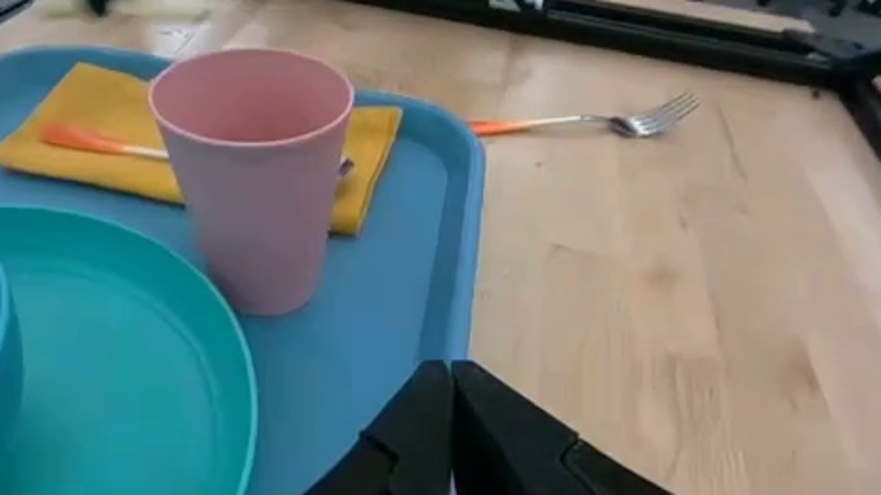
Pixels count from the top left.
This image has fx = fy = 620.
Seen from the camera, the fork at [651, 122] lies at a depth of 0.486m.
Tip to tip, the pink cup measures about 0.116m.
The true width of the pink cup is 0.069m.
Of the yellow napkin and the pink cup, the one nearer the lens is the pink cup.
